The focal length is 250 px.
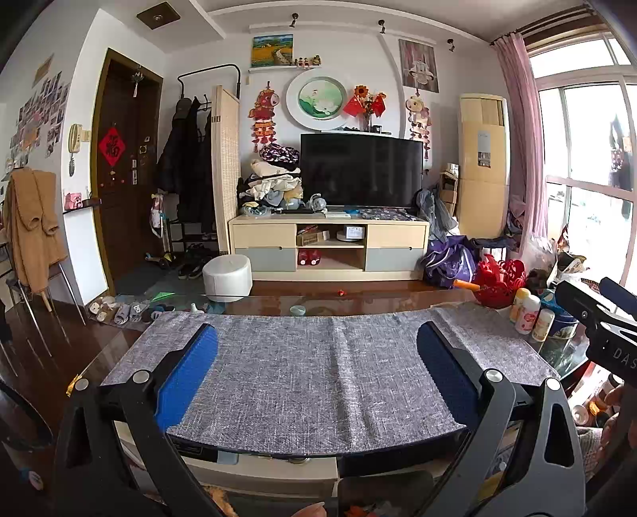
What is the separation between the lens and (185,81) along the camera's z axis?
1708mm

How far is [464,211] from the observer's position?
1.837 m

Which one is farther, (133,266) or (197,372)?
(133,266)

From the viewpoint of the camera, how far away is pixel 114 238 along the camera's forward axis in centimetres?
165.5

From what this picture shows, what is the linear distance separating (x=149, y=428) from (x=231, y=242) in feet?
5.844

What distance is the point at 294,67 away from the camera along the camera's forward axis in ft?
5.802

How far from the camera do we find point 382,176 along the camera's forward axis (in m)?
1.998

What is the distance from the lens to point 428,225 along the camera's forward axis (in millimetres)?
1708

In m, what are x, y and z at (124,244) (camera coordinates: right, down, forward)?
(-1.870, -0.113, 1.799)

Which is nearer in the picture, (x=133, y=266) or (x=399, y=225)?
(x=399, y=225)

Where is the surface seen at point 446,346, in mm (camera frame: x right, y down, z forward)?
(52, 37, 87)

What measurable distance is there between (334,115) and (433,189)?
110.6 centimetres

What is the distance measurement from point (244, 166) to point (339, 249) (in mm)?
1128

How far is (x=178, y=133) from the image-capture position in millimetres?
1705

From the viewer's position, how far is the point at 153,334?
0.512 meters

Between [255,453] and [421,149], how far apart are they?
7.681ft

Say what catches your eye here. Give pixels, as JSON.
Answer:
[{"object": "glass table", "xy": [279, 302]}]
